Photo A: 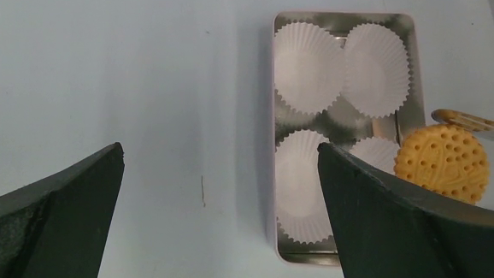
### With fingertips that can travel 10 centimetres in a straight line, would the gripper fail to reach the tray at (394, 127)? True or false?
true

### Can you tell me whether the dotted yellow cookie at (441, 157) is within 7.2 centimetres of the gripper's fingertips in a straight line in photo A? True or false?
false

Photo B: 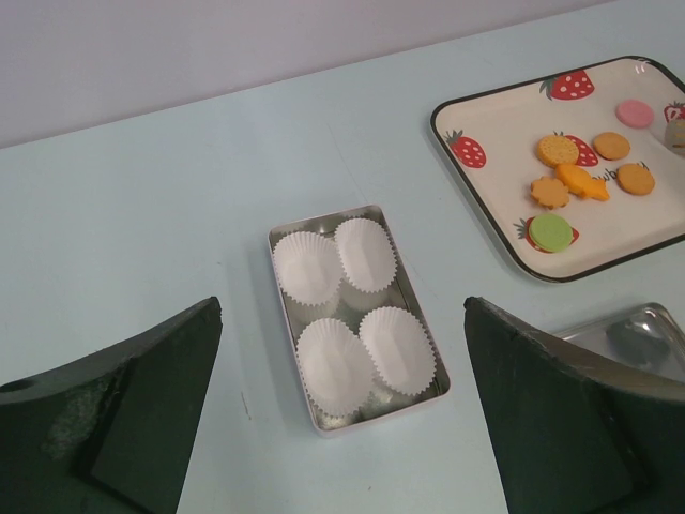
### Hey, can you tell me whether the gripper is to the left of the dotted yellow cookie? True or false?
true

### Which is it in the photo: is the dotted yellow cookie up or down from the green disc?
up

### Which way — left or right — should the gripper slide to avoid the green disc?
left

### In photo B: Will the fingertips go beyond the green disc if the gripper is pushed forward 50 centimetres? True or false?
true

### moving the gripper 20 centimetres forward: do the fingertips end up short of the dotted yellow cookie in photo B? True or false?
true

